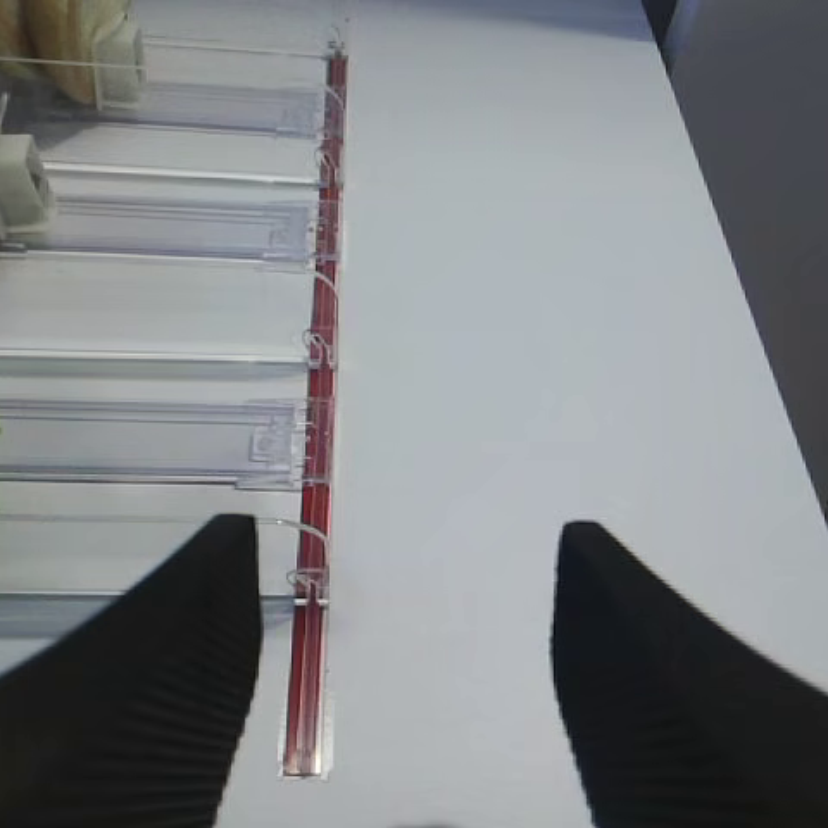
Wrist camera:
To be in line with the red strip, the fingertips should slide 3.7 cm left.
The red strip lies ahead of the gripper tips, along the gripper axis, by 13.5 cm.
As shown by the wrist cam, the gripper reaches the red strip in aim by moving down.
